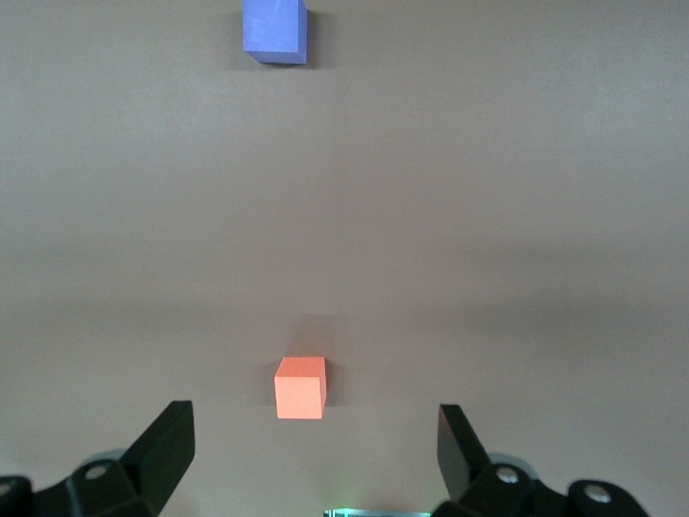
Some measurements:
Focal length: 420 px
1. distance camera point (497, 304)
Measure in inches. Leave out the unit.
22.3
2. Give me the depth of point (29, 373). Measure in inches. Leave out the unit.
24.9
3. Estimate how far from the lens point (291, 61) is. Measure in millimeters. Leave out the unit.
487
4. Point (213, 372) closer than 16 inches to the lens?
no
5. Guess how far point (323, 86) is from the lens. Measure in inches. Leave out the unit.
20.0
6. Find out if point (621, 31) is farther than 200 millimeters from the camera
yes
